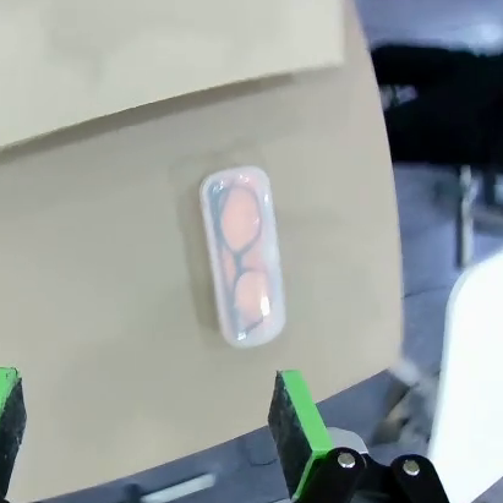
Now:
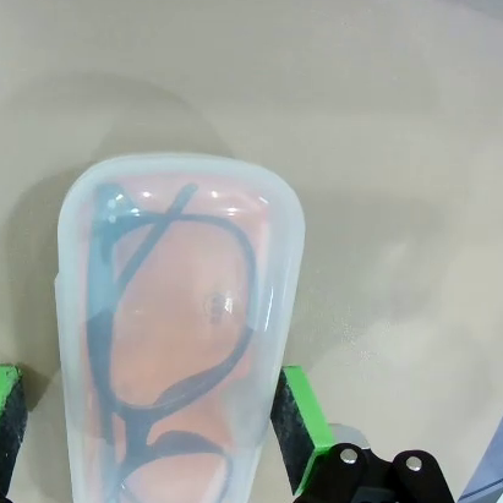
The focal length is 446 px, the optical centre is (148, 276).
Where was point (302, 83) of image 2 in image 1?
[315, 164]
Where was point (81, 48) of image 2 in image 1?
[244, 164]
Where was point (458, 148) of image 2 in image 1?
[371, 171]
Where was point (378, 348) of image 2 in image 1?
[362, 250]
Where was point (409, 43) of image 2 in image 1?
[347, 139]
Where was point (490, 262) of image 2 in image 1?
[395, 208]
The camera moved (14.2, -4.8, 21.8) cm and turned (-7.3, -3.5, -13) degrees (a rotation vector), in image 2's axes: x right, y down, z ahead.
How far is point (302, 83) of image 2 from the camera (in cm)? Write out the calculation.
Same point in image 1: (315, 164)
Lens distortion: too large to triangulate
Estimated depth ≈ 11.4 cm
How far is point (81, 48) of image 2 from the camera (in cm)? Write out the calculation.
Same point in image 1: (244, 164)
Lens distortion: too large to triangulate
Estimated depth ≈ 11.6 cm
